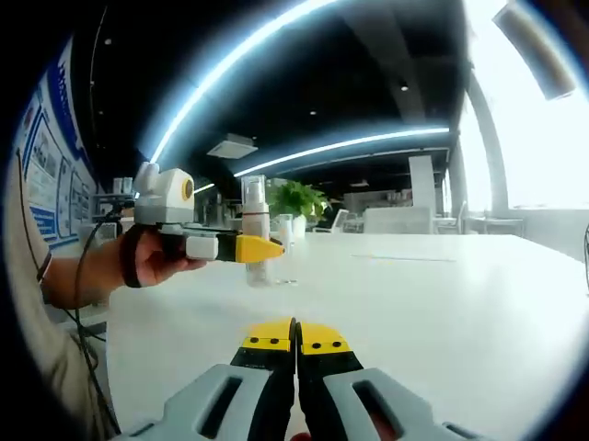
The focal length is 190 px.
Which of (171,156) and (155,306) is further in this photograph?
(171,156)

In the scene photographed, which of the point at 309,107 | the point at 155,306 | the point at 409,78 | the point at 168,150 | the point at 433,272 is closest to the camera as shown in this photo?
the point at 155,306

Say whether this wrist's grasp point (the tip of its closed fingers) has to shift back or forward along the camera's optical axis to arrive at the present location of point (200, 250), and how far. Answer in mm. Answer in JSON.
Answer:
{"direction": "forward", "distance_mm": 45}

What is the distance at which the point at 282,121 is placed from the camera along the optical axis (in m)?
3.100

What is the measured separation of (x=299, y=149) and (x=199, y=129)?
2220 millimetres

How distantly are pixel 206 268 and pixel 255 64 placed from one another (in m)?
2.475

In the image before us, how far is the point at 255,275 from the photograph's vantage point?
8.34 inches

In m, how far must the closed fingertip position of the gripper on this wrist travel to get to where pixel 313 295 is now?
0.157

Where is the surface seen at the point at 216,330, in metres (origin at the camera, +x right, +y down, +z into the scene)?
(-0.091, 0.111, 0.173)

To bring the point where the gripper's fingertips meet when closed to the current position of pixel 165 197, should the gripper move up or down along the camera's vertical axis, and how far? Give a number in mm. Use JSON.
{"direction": "up", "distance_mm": 87}

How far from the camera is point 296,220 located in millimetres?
1026

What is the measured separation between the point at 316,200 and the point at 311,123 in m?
2.782

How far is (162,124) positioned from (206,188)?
262.1 centimetres

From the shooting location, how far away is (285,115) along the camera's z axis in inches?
115.20

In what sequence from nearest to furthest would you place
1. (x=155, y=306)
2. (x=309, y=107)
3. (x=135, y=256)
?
1. (x=135, y=256)
2. (x=155, y=306)
3. (x=309, y=107)

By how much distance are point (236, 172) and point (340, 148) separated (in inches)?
112.76

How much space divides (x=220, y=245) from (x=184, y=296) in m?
0.161

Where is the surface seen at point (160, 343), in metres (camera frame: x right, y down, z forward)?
(-0.138, 0.114, 0.128)

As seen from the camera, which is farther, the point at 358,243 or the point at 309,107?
the point at 309,107

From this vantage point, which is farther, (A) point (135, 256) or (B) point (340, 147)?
(B) point (340, 147)

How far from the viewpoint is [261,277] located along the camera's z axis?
212 millimetres

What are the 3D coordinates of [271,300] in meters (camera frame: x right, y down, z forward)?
(-0.044, 0.106, 0.262)

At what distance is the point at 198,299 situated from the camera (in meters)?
0.253

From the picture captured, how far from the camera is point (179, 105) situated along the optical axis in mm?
2175

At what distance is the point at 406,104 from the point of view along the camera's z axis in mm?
2344

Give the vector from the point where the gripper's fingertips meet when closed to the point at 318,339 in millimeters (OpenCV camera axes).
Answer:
(-3, -2, -46)

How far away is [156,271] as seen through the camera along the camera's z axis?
0.190 m
